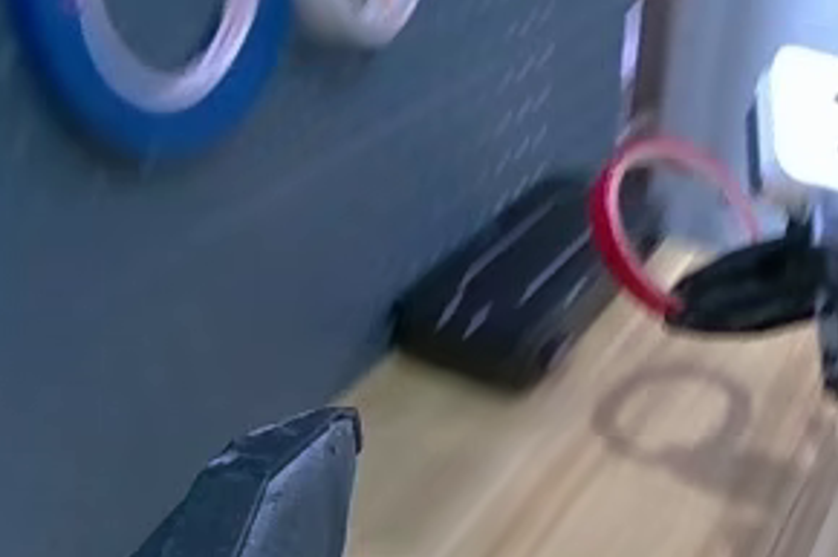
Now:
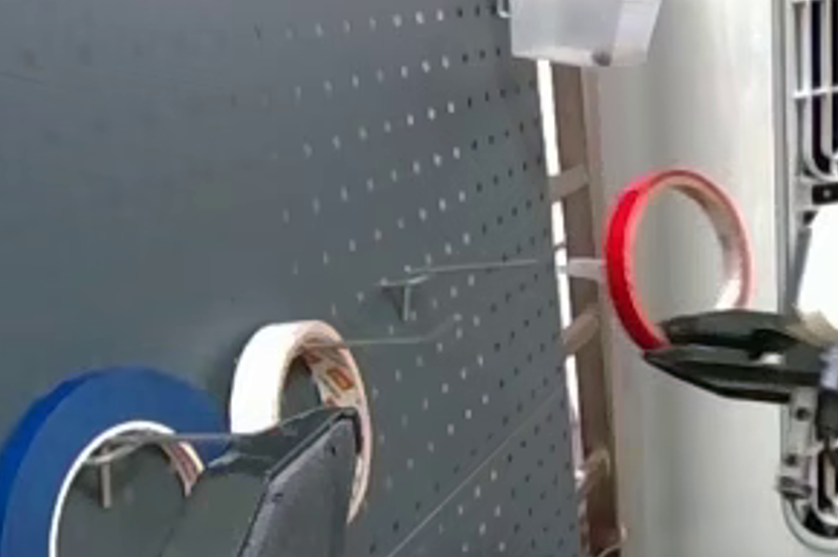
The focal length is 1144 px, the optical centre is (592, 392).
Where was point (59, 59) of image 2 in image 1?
out of view
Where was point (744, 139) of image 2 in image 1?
out of view
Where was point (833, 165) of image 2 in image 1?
out of view
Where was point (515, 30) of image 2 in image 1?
out of view
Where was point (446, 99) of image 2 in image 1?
out of view
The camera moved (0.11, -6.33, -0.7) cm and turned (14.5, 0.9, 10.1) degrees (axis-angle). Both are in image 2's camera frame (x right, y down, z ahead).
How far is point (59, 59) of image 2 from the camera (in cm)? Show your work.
Match in image 1: out of view, so can't triangulate
Depth by eye: about 36.0 cm
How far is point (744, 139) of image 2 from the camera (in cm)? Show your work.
Match in image 1: out of view, so can't triangulate
Depth by eye: about 92.4 cm
